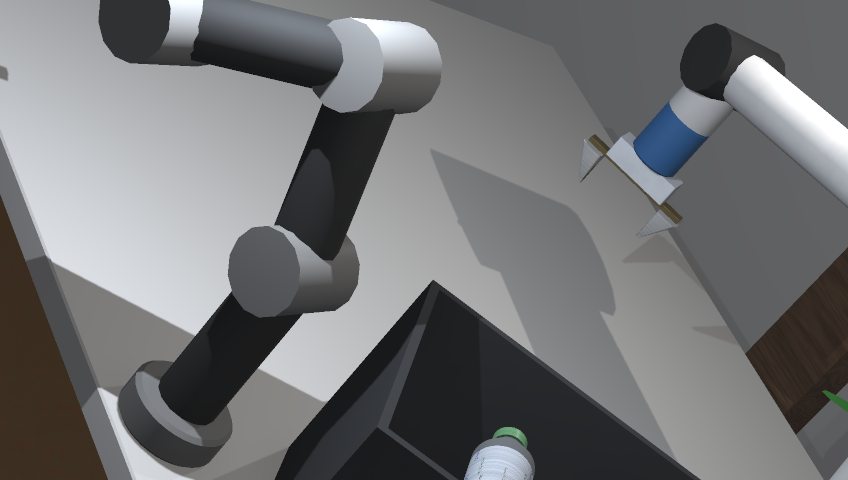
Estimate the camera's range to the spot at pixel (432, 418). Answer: 2.05 metres.
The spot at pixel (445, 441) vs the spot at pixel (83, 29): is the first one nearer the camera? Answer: Yes.
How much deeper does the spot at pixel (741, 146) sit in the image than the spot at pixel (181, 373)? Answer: 2.43 metres.
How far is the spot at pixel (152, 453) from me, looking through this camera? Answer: 1.96 metres.
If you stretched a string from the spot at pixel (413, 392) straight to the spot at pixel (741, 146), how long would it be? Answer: 2.43 metres.
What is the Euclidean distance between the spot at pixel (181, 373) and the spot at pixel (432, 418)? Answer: 0.24 metres.
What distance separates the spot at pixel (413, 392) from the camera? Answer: 2.05 metres.
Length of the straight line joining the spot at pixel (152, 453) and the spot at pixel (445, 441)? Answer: 0.27 metres.
